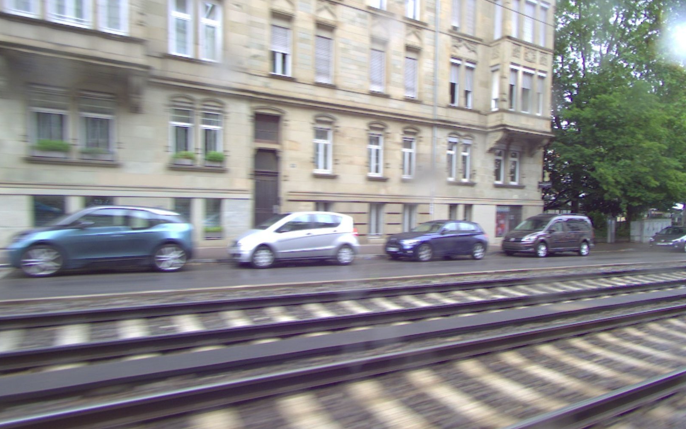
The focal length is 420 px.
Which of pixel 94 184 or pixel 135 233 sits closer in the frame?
pixel 135 233

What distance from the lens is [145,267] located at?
36.0 ft

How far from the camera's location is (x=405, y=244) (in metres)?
14.1

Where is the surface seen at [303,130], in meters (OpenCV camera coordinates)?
(-1.61, -3.24, 17.05)

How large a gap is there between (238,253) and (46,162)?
22.0 ft

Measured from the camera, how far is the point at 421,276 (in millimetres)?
9126

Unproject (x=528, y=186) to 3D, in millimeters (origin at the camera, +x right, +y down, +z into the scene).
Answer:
(10719, -1550, 24176)

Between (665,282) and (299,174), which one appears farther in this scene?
(299,174)

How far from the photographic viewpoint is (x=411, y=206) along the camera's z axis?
20.2 m

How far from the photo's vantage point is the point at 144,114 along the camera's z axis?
46.3ft

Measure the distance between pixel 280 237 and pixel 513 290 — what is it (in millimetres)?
6162

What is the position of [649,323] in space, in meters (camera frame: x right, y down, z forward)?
(4.63, 1.58, 6.25)

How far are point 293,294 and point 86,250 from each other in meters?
5.64

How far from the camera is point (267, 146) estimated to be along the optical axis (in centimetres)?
1651

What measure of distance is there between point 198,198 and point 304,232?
16.7 ft

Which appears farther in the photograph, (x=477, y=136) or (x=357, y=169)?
(x=477, y=136)

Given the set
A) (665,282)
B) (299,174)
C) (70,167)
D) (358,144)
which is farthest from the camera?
(358,144)

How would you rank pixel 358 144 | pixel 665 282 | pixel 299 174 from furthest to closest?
pixel 358 144, pixel 299 174, pixel 665 282

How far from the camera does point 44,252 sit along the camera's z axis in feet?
30.3

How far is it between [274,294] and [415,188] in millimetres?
14179

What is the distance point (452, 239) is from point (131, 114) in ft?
38.2

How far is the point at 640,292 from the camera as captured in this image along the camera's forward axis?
8074 millimetres

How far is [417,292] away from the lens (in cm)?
803
